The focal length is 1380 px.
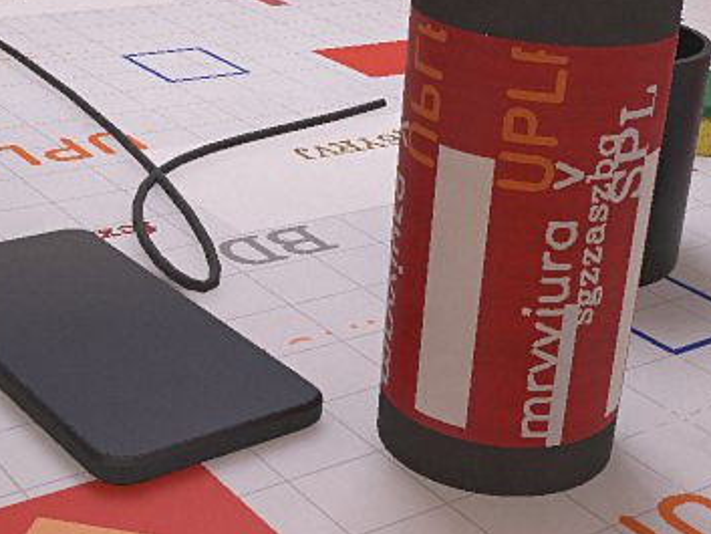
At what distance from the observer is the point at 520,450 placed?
0.353 metres

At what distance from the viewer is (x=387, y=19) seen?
2.753 feet

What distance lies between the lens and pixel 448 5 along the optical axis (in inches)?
12.56

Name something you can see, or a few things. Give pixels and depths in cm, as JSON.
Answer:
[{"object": "phone", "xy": [107, 353], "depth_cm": 40.0}]

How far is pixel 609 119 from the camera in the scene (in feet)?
1.051
